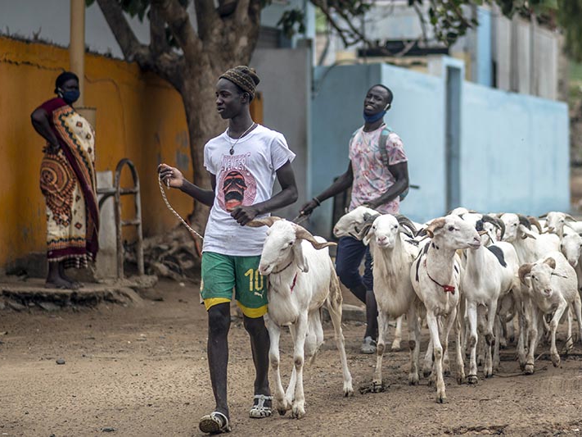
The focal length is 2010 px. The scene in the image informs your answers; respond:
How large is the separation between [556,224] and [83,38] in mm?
5992

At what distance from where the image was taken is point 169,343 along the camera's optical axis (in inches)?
699

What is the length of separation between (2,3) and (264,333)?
39.8ft

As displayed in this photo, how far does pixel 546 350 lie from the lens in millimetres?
17142

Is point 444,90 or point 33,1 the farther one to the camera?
point 444,90

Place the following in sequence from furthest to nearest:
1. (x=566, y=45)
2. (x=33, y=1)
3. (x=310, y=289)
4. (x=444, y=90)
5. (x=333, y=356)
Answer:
(x=566, y=45) > (x=444, y=90) > (x=33, y=1) > (x=333, y=356) > (x=310, y=289)

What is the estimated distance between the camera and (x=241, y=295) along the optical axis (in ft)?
39.5

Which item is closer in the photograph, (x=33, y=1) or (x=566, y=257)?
(x=566, y=257)

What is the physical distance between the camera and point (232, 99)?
12.0 meters

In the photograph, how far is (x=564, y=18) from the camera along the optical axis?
163 ft

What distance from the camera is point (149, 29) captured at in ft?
91.9

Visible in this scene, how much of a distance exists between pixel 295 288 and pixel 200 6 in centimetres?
1149

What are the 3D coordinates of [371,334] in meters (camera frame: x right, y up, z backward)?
(0.68, -0.98, -16.90)

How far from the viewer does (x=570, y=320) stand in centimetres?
1652

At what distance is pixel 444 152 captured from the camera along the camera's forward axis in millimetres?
36415

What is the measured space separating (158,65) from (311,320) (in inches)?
437

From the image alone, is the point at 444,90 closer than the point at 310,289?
No

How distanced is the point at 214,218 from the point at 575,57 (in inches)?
1864

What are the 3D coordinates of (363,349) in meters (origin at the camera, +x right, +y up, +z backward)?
(0.60, -1.09, -16.76)

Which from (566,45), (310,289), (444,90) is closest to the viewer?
(310,289)

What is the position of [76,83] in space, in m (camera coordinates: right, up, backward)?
(-2.14, 1.35, -20.02)

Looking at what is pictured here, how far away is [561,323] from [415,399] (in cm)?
555

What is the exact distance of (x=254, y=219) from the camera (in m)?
12.0
